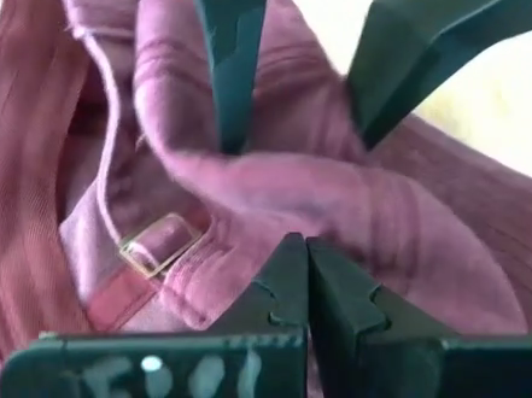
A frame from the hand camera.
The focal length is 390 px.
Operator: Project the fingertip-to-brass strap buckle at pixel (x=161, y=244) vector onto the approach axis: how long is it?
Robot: 14 mm.
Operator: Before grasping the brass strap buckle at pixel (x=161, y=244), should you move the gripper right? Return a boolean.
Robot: False
